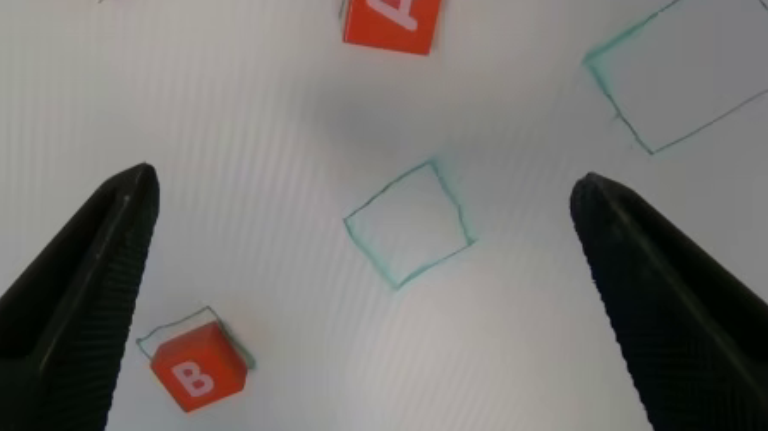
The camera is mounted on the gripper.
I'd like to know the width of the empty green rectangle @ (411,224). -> 4.3 centimeters
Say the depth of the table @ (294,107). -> 20.7 centimeters
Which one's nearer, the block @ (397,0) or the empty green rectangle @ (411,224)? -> The block
